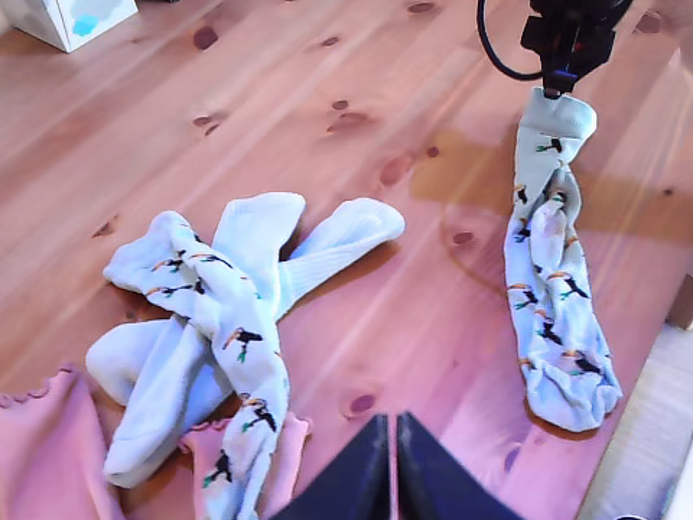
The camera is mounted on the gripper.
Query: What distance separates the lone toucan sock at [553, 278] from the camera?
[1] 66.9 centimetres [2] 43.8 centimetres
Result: [2] 43.8 centimetres
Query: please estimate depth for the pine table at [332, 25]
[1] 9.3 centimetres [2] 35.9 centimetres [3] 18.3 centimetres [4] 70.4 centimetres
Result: [4] 70.4 centimetres
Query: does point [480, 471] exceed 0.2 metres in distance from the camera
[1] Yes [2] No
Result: [1] Yes
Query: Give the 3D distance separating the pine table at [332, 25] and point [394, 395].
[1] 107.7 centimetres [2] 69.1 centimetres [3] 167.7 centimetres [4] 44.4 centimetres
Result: [4] 44.4 centimetres
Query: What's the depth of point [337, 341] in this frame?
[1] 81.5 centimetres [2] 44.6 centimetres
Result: [2] 44.6 centimetres
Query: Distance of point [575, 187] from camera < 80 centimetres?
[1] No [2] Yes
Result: [2] Yes
